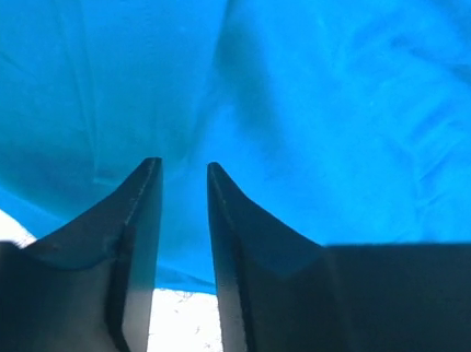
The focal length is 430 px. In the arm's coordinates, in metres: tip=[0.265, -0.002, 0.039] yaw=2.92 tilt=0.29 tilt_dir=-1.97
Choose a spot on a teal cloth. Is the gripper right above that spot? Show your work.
Teal cloth: at (317, 22)
Going straight down, the gripper lands at: (179, 130)
Gap right in the image ≈ 0.049 m
Gap up in the image ≈ 0.043 m
Image right, in the arm's axes = (cos(yaw), sin(yaw)) = (cos(2.92), sin(2.92)) = (-0.976, 0.220)
Image up, in the arm's axes = (-sin(yaw), cos(yaw)) = (-0.220, -0.976)
Move = gap right × image right + gap up × image up = 0.049 × (-0.976, 0.220) + 0.043 × (-0.220, -0.976) = (-0.057, -0.031) m
New position = tip + move = (0.265, -0.002) + (-0.057, -0.031) = (0.208, -0.033) m
Distance to move = √((-0.057)² + (-0.031)²) = 0.065 m
Lined up (within 0.02 m)? 0.065 ≥ 0.02, so no
